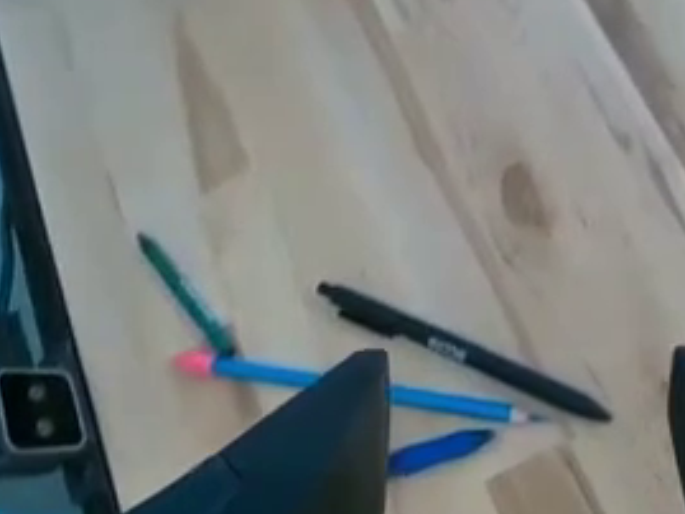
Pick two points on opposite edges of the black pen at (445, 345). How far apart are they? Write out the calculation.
True span ≈ 14.3 cm
Opposite edges: (320, 291), (609, 418)
Span in pixels = √((609 - 320)² + (418 - 291)²) = 316 px
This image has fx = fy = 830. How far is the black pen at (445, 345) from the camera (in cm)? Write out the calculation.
Distance = focal length · true span / span in pixels = 830 · 14.3 / 316 = 37.6 cm
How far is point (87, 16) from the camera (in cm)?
48.4
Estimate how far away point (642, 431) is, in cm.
32.4
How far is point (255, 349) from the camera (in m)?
0.40
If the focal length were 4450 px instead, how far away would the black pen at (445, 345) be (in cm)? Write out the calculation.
Distance = focal length · true span / span in pixels = 4450 · 14.3 / 316 = 201.4 cm
